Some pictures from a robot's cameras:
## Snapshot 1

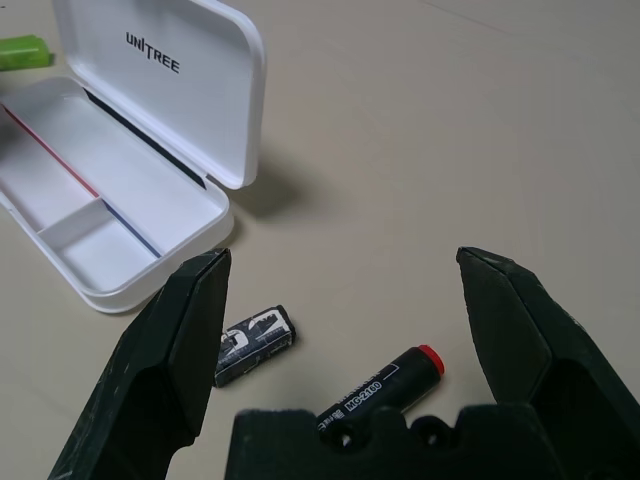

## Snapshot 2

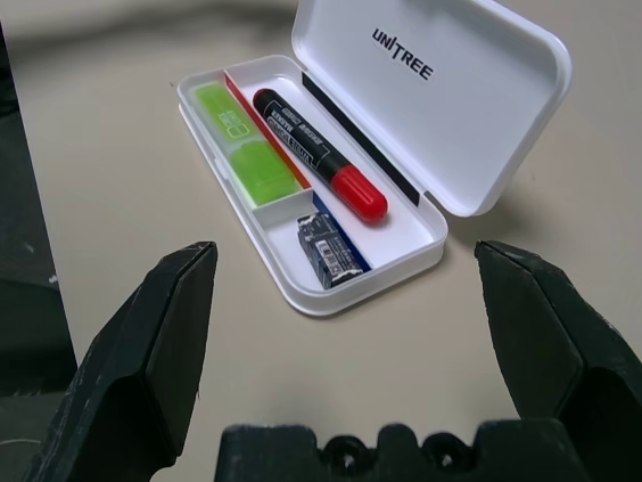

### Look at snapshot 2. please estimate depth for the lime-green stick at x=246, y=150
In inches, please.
9.9

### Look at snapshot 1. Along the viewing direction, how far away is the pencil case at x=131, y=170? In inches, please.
9.3

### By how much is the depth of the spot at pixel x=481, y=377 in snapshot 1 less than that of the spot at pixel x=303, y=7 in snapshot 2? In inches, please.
4.8

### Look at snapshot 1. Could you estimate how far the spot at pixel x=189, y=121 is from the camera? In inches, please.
8.6

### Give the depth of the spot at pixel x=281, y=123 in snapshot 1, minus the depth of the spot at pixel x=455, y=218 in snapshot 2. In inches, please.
1.6

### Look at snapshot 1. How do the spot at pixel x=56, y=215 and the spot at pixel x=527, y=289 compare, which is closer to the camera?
spot at pixel x=527, y=289

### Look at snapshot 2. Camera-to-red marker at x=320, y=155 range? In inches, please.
9.7

